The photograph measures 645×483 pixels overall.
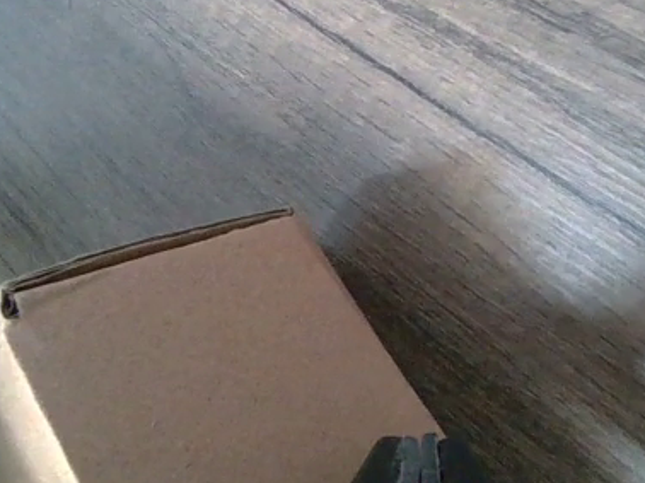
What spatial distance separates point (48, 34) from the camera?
20.0cm

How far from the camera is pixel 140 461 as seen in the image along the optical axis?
0.290ft

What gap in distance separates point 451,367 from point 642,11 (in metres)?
0.069

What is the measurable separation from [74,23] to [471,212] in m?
0.132

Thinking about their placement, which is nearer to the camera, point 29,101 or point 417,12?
point 417,12

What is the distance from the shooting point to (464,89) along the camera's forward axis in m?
0.109

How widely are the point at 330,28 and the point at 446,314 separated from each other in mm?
58

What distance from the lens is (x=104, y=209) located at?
0.197 meters

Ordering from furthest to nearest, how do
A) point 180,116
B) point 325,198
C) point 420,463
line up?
point 180,116 > point 325,198 > point 420,463

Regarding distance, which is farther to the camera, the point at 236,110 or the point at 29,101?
the point at 29,101

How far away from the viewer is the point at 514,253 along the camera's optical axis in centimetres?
10.8

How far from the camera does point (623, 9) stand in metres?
0.088

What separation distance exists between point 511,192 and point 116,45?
11.7 centimetres

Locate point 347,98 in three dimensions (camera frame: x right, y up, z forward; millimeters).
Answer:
(5, 27, 127)

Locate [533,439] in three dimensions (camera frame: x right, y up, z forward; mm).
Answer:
(37, -34, 112)

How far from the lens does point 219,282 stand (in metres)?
0.106

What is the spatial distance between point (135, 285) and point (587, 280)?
0.224ft

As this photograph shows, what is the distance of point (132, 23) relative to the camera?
0.171m

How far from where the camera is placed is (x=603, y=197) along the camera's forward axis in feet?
0.314

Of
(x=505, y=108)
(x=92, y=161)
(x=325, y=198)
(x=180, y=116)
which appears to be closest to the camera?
(x=505, y=108)

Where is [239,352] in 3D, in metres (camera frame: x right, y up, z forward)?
(-0.012, -0.016, 0.101)

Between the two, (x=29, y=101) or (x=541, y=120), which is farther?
(x=29, y=101)

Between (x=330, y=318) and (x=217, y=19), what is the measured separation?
76 mm
